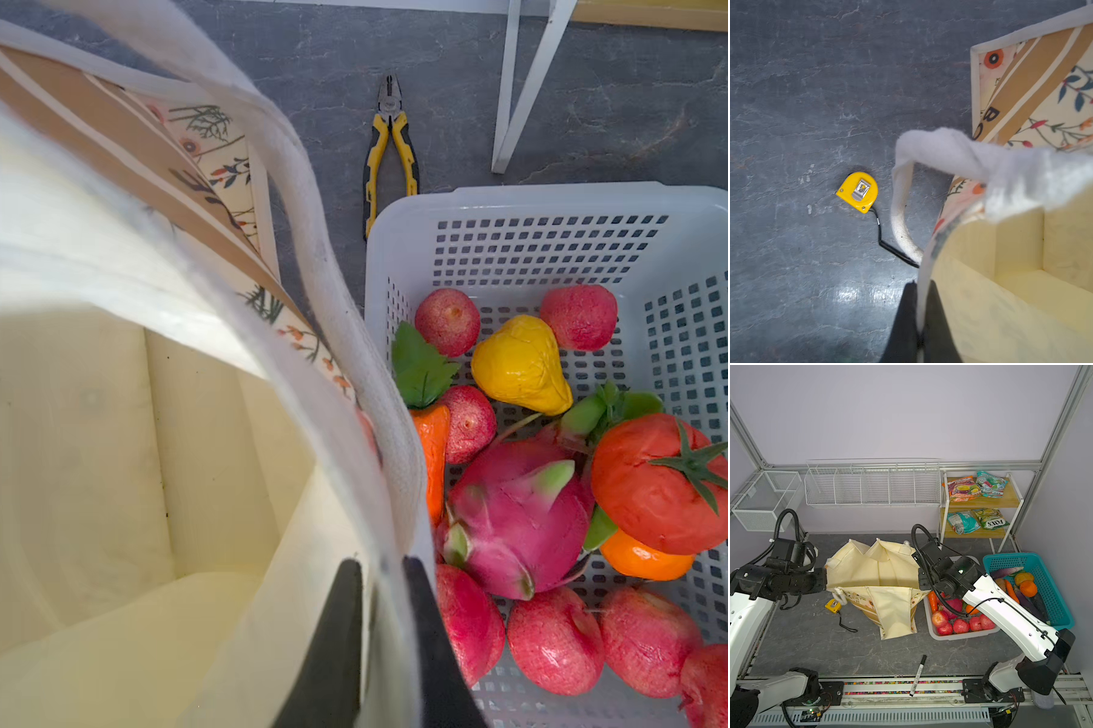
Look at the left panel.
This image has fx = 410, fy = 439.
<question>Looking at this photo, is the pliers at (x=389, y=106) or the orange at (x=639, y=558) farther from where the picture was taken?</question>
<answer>The pliers.</answer>
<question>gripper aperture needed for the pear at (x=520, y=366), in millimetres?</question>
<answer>Approx. 64 millimetres.</answer>
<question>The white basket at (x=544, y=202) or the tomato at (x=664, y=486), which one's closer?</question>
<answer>The tomato.</answer>
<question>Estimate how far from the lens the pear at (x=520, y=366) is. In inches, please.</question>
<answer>Approx. 11.7 inches.</answer>
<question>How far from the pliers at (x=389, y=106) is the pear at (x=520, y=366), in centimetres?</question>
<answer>Approx. 28.2 centimetres.</answer>
